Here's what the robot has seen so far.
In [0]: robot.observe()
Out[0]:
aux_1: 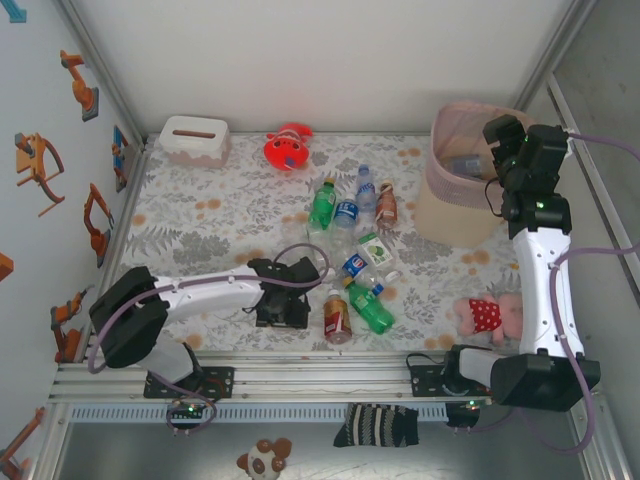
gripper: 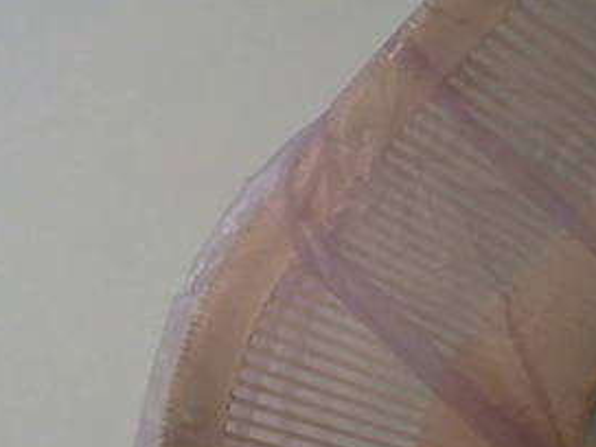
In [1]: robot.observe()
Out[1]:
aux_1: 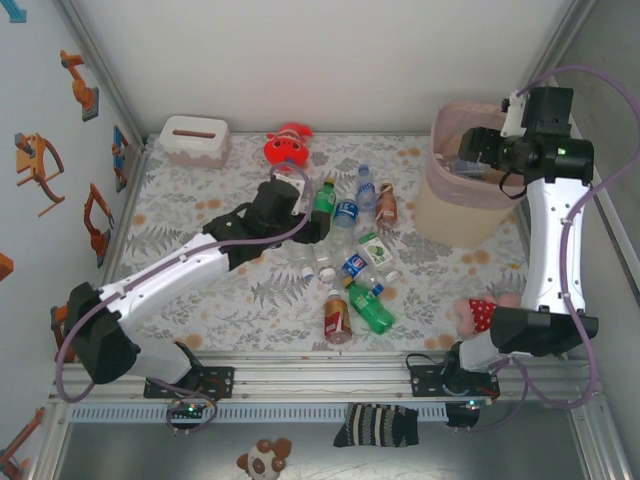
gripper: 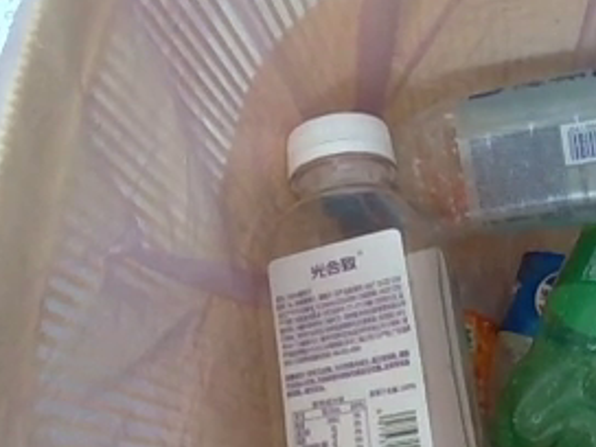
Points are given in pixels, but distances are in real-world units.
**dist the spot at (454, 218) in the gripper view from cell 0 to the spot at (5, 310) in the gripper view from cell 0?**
Going straight from the spot at (454, 218) in the gripper view from cell 0 to the spot at (5, 310) in the gripper view from cell 0 covers 34.0 centimeters.

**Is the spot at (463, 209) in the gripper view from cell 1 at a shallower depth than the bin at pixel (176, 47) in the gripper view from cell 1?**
No

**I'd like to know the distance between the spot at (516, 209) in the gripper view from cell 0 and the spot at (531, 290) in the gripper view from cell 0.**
The distance of the spot at (516, 209) in the gripper view from cell 0 from the spot at (531, 290) in the gripper view from cell 0 is about 4.2 centimeters.

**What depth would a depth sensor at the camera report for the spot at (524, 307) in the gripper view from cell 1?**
The depth of the spot at (524, 307) in the gripper view from cell 1 is 38.8 centimeters.

